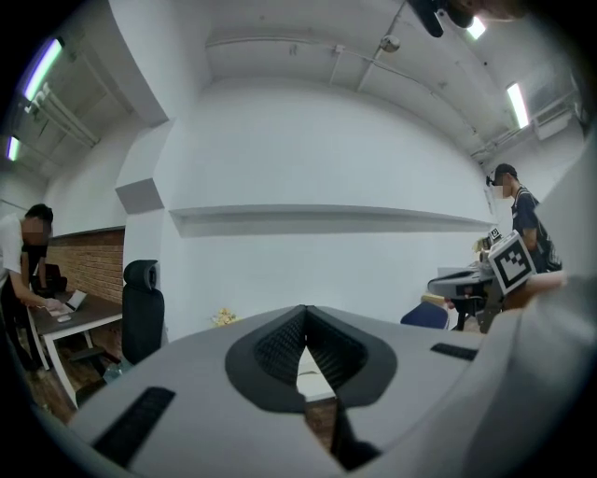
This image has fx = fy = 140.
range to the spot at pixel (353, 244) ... 100.2 centimetres
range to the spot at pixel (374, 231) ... 104.9 centimetres
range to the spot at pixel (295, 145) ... 86.8 centimetres
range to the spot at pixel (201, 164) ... 75.3 centimetres
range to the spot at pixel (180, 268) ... 77.2 centimetres
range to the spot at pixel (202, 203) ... 72.3 centimetres
